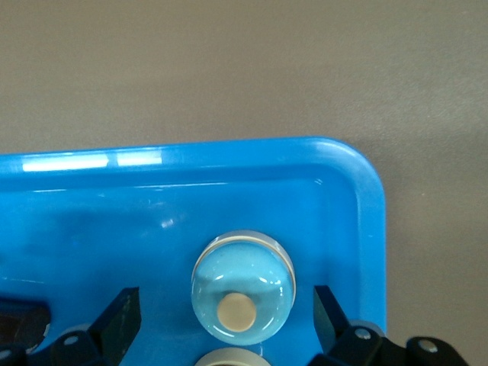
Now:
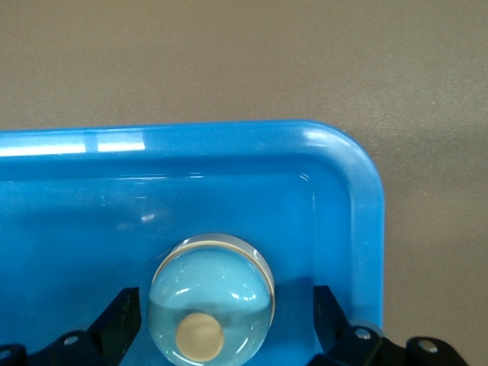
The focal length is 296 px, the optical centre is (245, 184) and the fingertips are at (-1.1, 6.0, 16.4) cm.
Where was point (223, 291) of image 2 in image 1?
[253, 276]
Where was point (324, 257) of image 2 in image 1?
[336, 248]
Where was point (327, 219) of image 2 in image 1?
[338, 217]
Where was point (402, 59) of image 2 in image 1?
[401, 80]
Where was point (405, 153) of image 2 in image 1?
[405, 160]
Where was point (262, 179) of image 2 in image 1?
[282, 184]
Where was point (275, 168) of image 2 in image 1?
[293, 174]
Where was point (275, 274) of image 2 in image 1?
[294, 263]
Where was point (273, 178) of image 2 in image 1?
[291, 183]
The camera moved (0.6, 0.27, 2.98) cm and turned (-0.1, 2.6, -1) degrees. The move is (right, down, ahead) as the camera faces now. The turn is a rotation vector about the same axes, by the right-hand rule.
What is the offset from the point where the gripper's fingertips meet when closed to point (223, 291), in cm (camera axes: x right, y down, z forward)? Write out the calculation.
Match in image 1: (253, 276)
Lens distortion: small
Corrected for the turn = (253, 276) rotated by (0.1, -2.6, 1) degrees = (238, 275)
Disparity in y = 275 − 291 = -16 px
Pixels from centre = 275 − 184 = 91 px
Depth = (focal length × move down − pixels from centre × move ahead) / disparity = (296 × 0.27 − 91 × 2.98) / (-16) = (79.92 − 271.18) / (-16) = -191.26 / (-16) = 12.0 cm
Right of the camera = (x − centre x) × depth / focal length = (223 − 245) × 12.0 / 296 = -0.9 cm
Down from the camera = (y − centre y) × depth / focal length = (291 − 184) × 12.0 / 296 = 4.3 cm
Offset = (right, down, depth) − fingertips = (-0.9, 4.3, 12.0) − (-1.1, 6.0, 16.4) = (0.2, -1.7, -4.4) cm
If I closed now, would that point be between the fingertips? no
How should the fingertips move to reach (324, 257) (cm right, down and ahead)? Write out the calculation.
Match in image 1: (336, 248)
Lens distortion: small
Corrected for the turn = (336, 248) rotated by (0.1, -2.6, 1) degrees = (320, 248)
Disparity in y = 248 − 257 = -9 px, too small to triangulate
Estimated depth ≈ 14.8 cm
Right of the camera = (x − centre x) × depth / focal length = (324 − 245) × 14.8 / 296 = 4.0 cm
Down from the camera = (y − centre y) × depth / focal length = (257 − 184) × 14.8 / 296 = 3.7 cm
Offset = (right, down, depth) − fingertips = (4.0, 3.7, 14.8) − (-1.1, 6.0, 16.4) = (5.1, -2.3, -1.6) cm
If I closed now, would that point be between the fingertips? no
